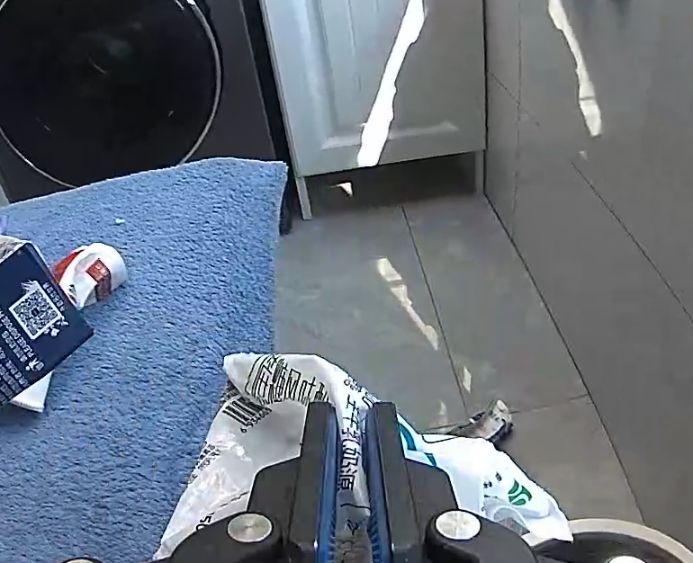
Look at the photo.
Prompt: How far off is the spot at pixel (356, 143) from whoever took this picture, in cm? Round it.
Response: Close to 110 centimeters.

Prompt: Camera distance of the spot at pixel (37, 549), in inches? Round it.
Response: 9 inches or so.

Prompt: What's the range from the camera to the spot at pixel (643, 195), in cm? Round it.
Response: About 54 centimeters.

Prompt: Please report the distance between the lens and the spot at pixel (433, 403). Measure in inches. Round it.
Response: 32 inches or so.

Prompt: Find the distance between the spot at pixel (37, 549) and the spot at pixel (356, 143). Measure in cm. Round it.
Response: About 98 centimeters apart.

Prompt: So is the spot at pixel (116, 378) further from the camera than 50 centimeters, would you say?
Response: no

